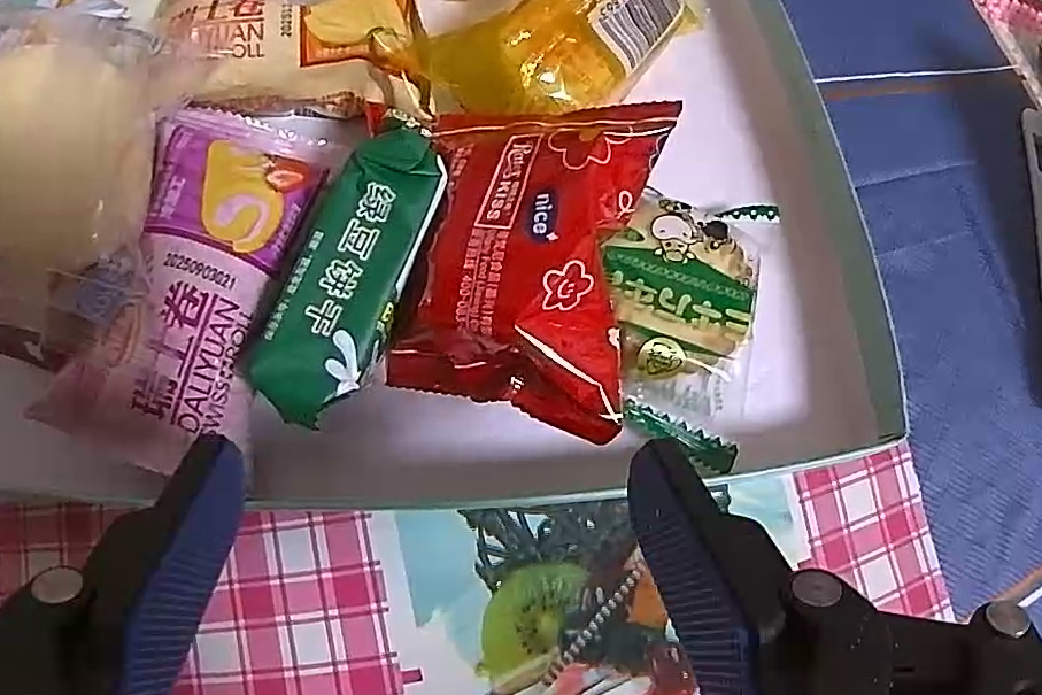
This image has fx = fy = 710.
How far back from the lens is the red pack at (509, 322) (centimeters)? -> About 15.2cm
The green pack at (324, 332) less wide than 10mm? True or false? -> False
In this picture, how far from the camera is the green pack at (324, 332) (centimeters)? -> About 16.2cm
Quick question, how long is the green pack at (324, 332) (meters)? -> About 0.078m
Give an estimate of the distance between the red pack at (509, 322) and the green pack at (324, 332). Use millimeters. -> About 43mm
